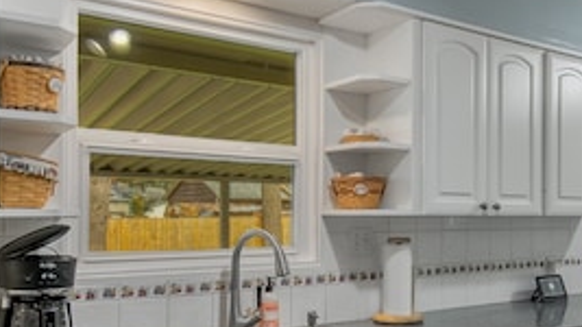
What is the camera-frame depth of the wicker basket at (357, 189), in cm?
251.0
